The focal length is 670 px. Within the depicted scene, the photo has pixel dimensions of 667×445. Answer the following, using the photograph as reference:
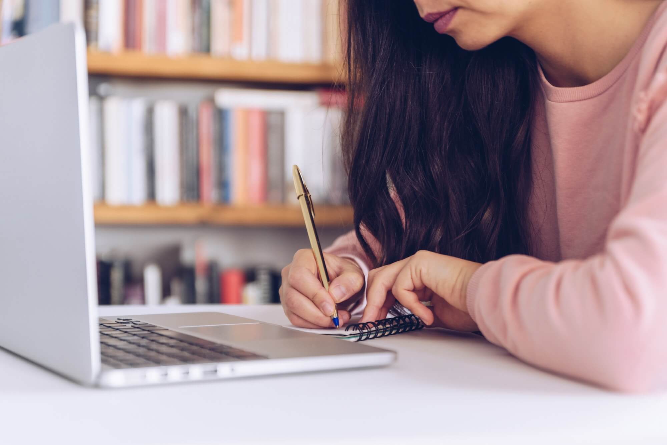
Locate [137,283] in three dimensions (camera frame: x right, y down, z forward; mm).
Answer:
(-534, 166, 1827)

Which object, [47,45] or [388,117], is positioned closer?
[47,45]

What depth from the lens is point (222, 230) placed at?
78.2 inches

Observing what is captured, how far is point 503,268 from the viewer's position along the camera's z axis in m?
0.58

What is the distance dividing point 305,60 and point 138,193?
1.86ft

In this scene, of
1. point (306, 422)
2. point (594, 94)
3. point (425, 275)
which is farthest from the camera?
point (594, 94)

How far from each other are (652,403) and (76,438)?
14.2 inches

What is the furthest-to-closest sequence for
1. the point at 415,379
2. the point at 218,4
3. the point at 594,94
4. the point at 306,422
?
the point at 218,4
the point at 594,94
the point at 415,379
the point at 306,422

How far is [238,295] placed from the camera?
6.01 feet

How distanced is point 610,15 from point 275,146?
1120 mm

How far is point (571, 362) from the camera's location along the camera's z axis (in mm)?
493

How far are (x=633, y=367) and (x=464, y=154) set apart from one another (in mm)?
587

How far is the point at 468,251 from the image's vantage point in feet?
3.18

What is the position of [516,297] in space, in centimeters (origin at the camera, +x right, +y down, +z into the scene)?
(15, 6, 55)

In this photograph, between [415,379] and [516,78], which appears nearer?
[415,379]

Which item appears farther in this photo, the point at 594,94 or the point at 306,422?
the point at 594,94

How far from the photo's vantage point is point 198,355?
0.52 meters

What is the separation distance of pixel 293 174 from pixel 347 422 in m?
0.50

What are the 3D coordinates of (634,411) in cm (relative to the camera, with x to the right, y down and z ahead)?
(19, 12, 42)

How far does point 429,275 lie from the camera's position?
0.69 m

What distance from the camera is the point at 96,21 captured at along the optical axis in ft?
5.52

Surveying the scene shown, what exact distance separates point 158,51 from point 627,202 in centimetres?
141

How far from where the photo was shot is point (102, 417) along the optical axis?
1.34 ft
